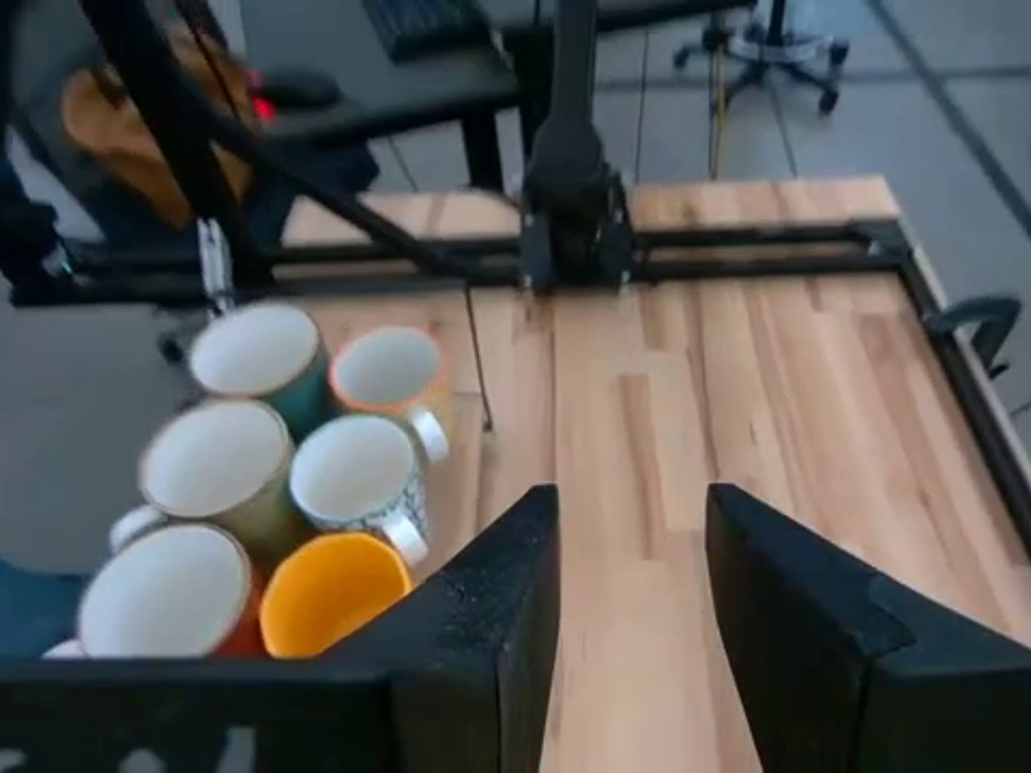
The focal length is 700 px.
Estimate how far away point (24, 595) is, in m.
0.679
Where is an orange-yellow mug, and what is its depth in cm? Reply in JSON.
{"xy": [338, 580], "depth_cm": 44.7}
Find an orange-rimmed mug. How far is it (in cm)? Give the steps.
Pixel: (387, 374)
Edge pixels: (344, 345), (450, 411)
Apparent span = sqrt((450 - 344)^2 + (411 - 345)^2) = 125 px
Real span: about 9.6 cm
Depth = focal length * real span / apparent span = 700 * 9.6 / 125 = 53.8 cm
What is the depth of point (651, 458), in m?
0.640
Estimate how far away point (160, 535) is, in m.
0.416
